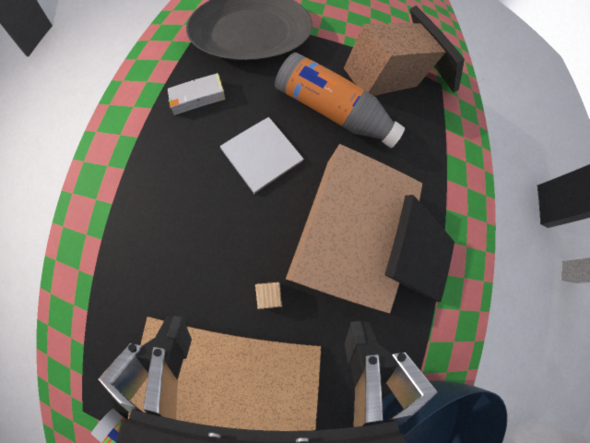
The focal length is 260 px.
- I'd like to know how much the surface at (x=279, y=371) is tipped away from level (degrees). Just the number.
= 22
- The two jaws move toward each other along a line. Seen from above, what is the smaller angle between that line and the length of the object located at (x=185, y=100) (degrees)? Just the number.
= 21
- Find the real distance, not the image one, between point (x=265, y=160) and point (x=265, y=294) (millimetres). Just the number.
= 138
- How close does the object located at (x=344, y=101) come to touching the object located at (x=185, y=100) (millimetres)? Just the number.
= 59
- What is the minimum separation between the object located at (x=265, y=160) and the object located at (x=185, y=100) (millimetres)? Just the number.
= 55
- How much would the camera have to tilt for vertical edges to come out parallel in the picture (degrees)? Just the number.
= 76
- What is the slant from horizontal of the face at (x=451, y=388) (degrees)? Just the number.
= 85
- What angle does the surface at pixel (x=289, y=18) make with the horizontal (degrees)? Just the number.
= 26
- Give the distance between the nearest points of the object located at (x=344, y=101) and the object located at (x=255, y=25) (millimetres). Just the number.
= 20
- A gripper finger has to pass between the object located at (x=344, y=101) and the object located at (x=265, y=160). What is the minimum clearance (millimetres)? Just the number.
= 36
